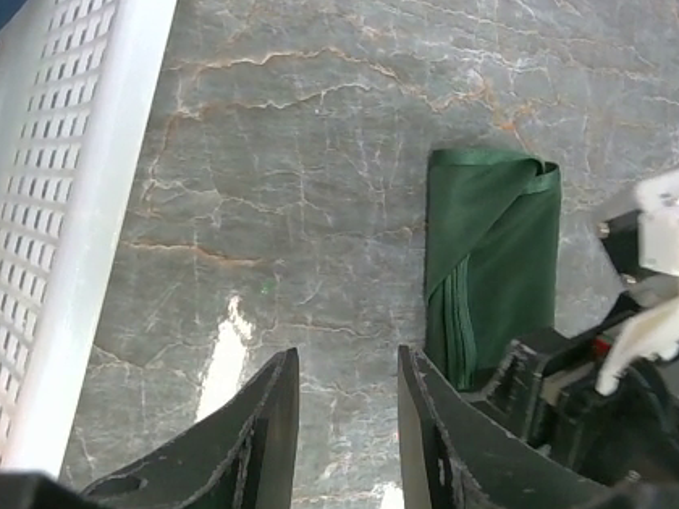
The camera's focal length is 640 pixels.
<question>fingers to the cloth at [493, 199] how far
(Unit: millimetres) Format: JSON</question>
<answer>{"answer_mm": 213}</answer>
